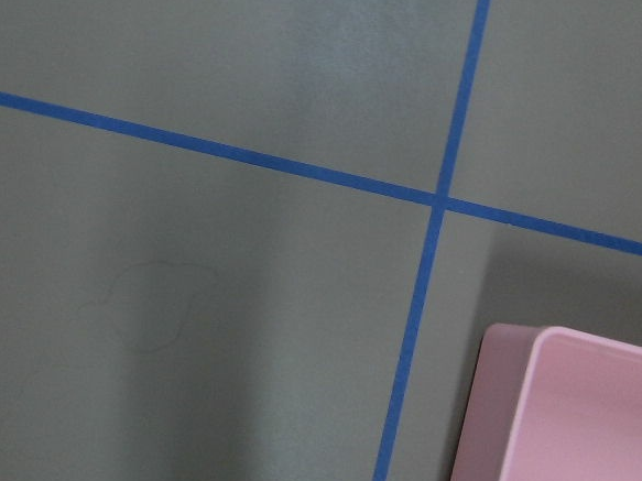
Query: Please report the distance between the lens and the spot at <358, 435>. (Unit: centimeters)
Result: 38.6 cm
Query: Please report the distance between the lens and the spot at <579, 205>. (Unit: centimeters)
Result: 39.8 cm
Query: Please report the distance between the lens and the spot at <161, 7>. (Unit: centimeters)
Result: 39.2 cm
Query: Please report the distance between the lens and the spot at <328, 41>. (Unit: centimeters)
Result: 39.5 cm
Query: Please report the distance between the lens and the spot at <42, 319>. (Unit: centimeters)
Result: 38.1 cm
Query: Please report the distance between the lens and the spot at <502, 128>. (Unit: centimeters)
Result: 39.8 cm
